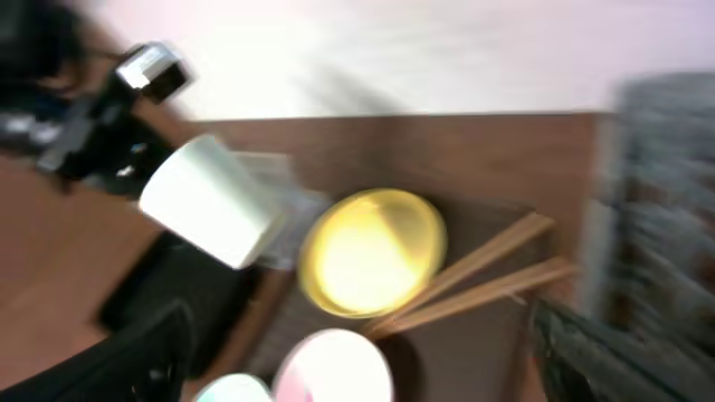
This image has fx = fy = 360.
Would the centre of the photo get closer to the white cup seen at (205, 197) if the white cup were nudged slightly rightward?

yes

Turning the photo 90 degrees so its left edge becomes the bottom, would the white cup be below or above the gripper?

below

